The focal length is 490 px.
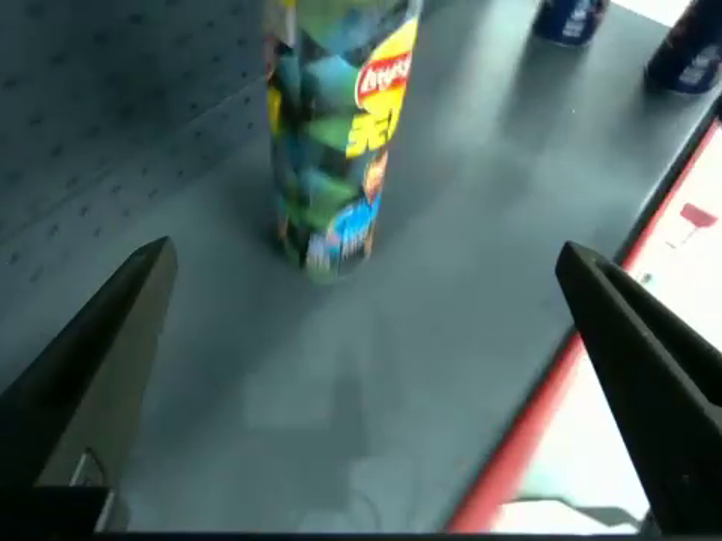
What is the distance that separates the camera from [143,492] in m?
0.26

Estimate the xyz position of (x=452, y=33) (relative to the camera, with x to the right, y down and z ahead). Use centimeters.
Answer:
(9.7, -25.2, 53.7)

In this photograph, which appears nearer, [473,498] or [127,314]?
[127,314]

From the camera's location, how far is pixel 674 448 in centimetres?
8.9

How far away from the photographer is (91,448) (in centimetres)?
7.9

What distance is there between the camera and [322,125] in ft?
0.76

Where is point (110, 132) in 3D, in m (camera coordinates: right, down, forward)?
(-0.152, -0.084, 0.294)

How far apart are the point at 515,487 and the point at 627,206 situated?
0.812ft

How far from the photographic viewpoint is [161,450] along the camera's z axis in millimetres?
273

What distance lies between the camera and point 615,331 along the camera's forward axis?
0.350ft

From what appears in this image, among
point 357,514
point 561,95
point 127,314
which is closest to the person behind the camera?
point 127,314

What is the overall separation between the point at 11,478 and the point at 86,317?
0.04 meters

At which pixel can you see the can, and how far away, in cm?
(334,136), 23.7 cm

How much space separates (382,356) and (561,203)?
20.0 centimetres

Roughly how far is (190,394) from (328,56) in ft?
0.68

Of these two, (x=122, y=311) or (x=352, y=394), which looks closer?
(x=122, y=311)

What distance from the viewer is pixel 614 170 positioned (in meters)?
0.43

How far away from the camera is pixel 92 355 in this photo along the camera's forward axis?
89 millimetres
